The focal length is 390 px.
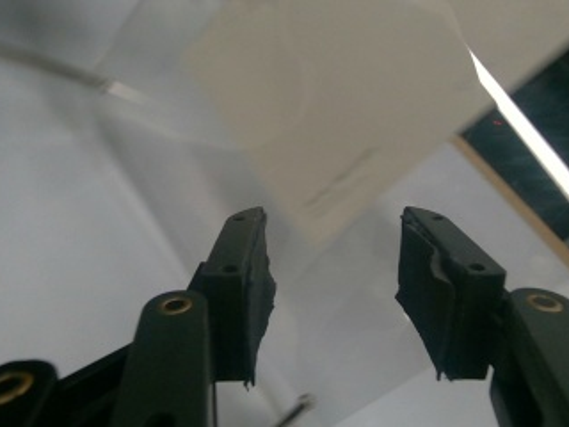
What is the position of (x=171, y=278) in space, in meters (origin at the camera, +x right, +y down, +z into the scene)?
(-0.061, 0.035, 0.213)

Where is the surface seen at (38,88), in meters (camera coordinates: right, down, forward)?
(-0.167, -0.085, 0.268)

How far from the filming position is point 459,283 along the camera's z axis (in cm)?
7.0

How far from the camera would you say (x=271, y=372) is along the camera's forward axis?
0.20 meters

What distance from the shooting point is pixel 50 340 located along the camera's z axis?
0.556 feet

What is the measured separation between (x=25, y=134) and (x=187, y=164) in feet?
0.32

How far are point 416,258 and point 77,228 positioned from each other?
18.5 centimetres

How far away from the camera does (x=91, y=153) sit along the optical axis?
248 mm

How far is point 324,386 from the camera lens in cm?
20.6

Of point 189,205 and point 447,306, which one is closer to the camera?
point 447,306

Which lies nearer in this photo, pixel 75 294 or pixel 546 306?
pixel 546 306

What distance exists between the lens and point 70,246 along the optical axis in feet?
0.66

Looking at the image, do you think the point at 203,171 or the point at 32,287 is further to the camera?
the point at 203,171

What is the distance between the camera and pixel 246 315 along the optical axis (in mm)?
75

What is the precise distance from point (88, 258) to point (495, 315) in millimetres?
192

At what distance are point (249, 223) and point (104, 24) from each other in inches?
13.64

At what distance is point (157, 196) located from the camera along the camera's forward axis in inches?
9.71
